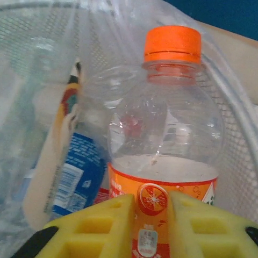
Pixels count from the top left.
Give the lateral move that would center the gripper on the bin @ [249, 145].
right: 1.9 inches
Give the lateral move that would center the gripper on the blue label @ [71, 177].
left: 2.5 inches
How far does the TCP still need to travel forward to reach the level of the bin @ [249, 145]?
0.9 inches
In the hand cam, gripper up or down to aim squarely at the bin @ [249, 145]?
up
Estimate the distance from the camera to the blue label @ [71, 177].
6.6 inches
